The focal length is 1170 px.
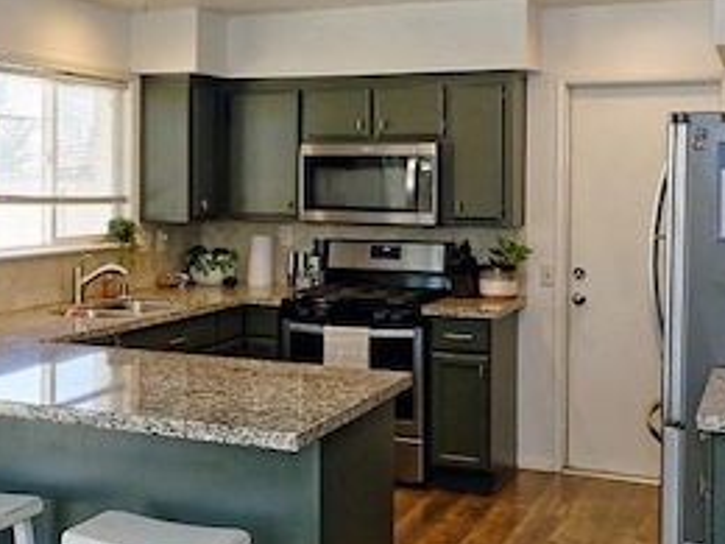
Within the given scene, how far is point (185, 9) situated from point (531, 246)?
2.15m

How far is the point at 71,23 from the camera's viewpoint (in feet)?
17.8

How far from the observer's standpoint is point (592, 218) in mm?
6122

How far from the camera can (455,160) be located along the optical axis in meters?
5.98

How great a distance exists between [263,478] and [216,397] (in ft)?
0.88

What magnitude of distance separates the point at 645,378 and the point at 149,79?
297 centimetres

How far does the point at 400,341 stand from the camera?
5.66 metres

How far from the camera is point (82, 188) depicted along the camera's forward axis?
571 centimetres

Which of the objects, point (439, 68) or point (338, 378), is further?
point (439, 68)

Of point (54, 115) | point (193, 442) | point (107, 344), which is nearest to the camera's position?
point (193, 442)

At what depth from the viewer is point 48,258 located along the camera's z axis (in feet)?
17.5

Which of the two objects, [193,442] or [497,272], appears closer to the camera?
[193,442]

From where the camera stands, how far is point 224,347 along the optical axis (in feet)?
18.8

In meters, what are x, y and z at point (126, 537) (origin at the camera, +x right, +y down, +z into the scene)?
(-0.58, 0.65, 2.83)

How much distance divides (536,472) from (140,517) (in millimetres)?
3458

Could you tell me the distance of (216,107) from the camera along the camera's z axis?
20.7ft

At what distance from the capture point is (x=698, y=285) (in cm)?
393

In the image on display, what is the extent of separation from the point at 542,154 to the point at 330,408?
11.1ft

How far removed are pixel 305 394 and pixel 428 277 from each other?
3092mm

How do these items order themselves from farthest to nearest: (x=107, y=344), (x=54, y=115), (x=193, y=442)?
(x=54, y=115), (x=107, y=344), (x=193, y=442)

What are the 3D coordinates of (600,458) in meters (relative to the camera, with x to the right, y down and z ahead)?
(1.21, 0.96, 6.15)

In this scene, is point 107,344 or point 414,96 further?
point 414,96

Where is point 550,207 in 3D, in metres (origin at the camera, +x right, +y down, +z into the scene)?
(0.95, -0.33, 6.10)
